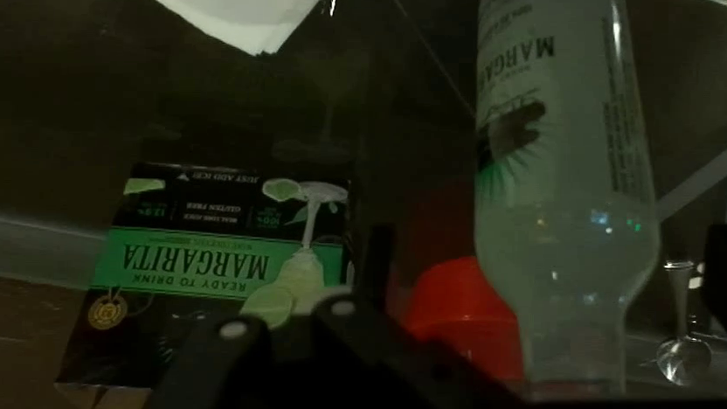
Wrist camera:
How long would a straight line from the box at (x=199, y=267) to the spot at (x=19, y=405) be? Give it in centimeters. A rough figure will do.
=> 28 cm.
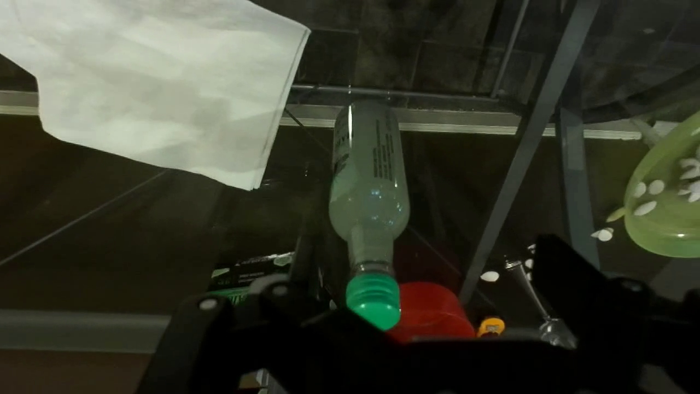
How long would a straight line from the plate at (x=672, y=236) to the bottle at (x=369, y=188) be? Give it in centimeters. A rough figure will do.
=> 31 cm.
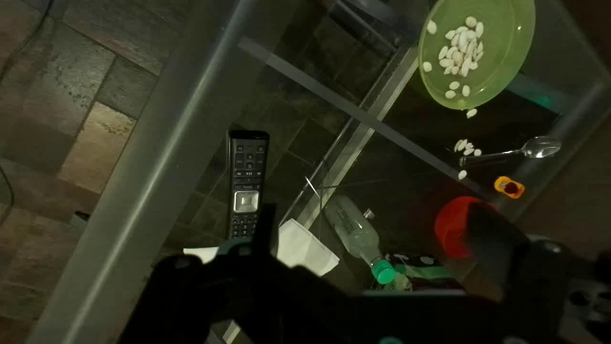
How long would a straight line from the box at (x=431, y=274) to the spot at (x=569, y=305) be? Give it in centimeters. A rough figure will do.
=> 53 cm.
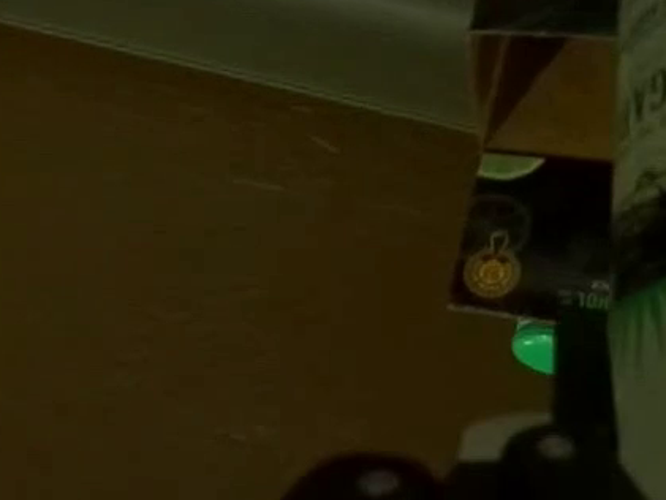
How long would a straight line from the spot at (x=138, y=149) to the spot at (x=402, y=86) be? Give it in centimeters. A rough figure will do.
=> 13 cm.
